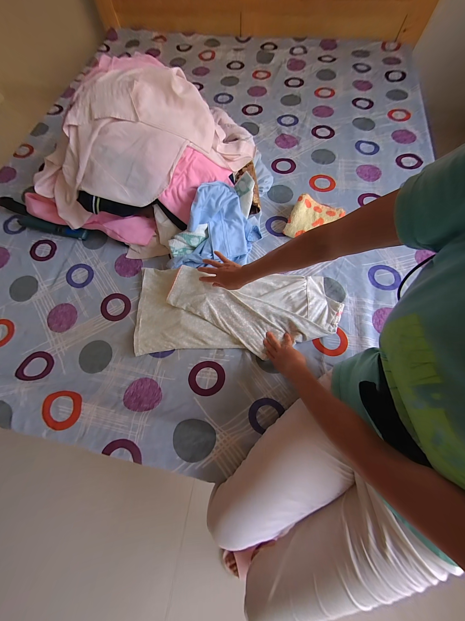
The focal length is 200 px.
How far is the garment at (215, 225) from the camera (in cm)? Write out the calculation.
Edges: (171, 239), (259, 239)
Physical span ≈ 27.1 cm
Span in the image = 259 − 171 = 88 px
Depth = focal length × physical span / span in the image = 200 × 27.1 / 88 = 61.6 cm
